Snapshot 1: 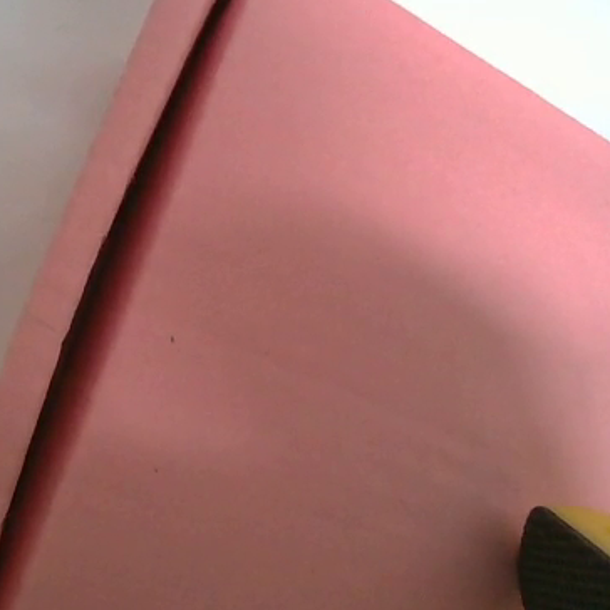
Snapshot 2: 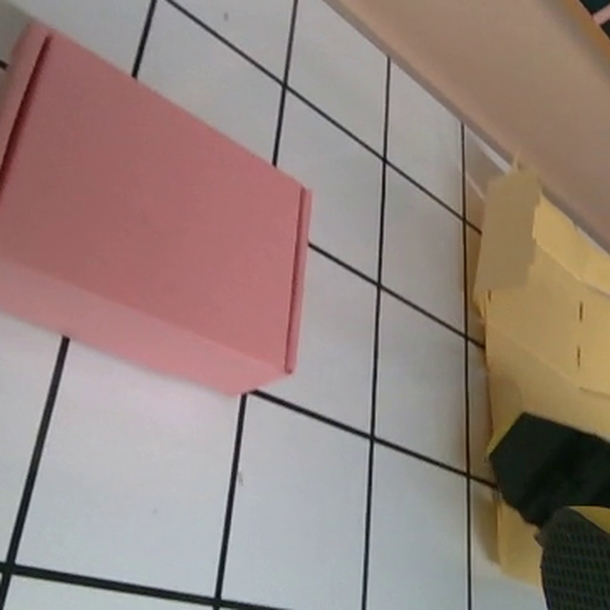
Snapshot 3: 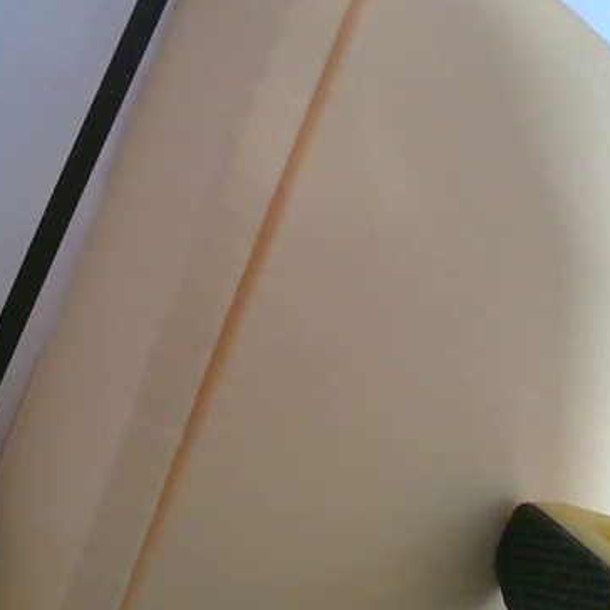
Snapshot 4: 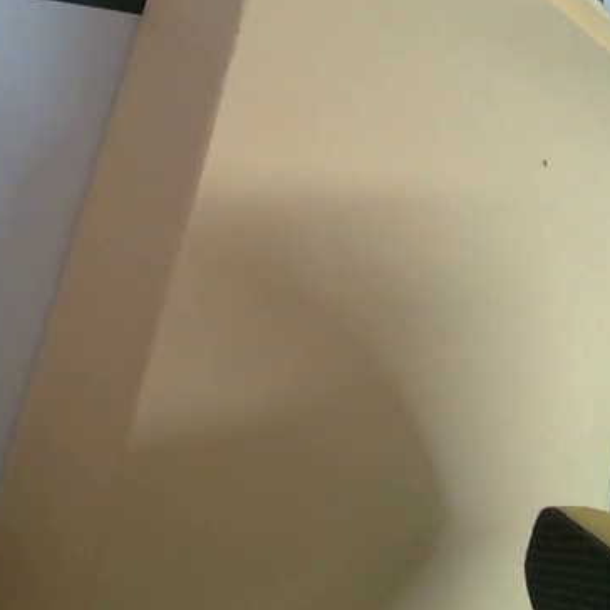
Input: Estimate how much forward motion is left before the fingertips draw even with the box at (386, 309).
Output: 27mm
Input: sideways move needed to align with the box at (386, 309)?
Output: right 26mm
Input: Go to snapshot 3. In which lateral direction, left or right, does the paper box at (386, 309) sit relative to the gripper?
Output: right
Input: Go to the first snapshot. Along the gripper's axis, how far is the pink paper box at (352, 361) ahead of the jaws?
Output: 7mm
